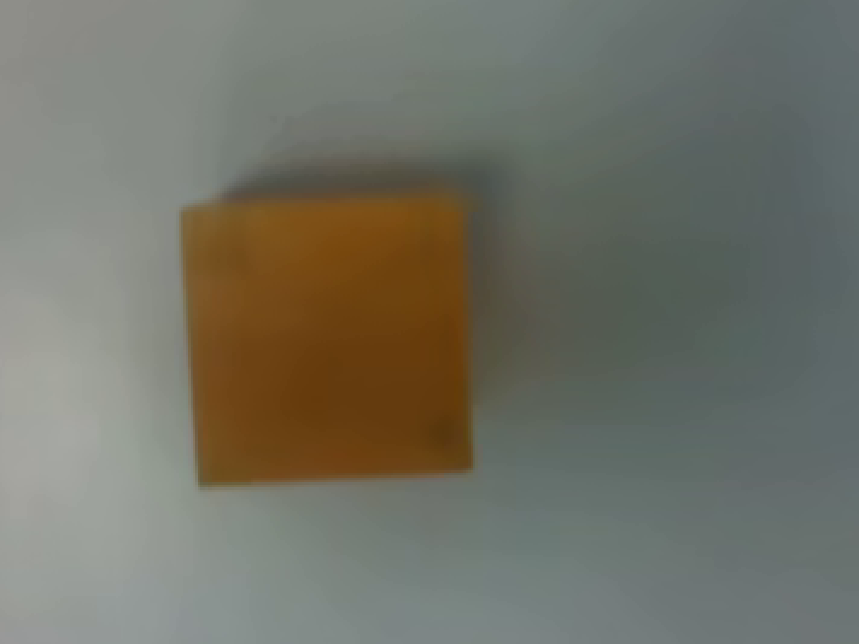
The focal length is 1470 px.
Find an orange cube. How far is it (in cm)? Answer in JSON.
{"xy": [329, 336], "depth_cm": 20.0}
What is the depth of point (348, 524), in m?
0.239
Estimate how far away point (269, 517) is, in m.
0.238
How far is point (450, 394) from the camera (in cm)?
20.2
